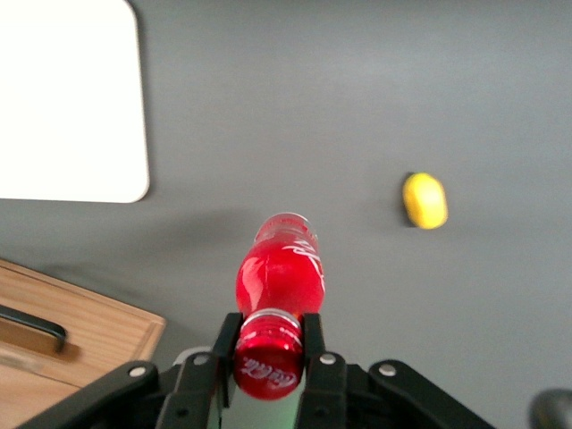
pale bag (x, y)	Not in view.
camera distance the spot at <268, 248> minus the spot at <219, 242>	-337 mm.
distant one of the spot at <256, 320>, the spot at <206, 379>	The spot at <256, 320>.
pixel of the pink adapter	Not found.
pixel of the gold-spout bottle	Not in this picture.
